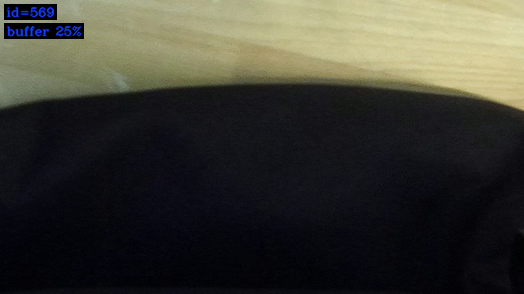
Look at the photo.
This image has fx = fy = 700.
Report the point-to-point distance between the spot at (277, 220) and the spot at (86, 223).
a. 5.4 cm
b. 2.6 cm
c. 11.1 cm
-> a
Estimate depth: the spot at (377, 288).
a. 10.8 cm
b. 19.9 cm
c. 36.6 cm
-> b
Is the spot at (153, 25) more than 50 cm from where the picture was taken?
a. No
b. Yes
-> a
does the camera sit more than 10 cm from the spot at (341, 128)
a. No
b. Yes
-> b
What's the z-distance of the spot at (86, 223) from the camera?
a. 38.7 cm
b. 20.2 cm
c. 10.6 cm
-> b
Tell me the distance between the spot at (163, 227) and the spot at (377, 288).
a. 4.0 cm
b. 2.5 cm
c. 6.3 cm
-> c
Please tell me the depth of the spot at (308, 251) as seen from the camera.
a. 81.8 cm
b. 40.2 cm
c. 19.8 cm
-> c
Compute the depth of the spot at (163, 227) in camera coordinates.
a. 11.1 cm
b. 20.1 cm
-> b
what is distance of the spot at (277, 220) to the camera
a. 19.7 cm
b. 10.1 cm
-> a
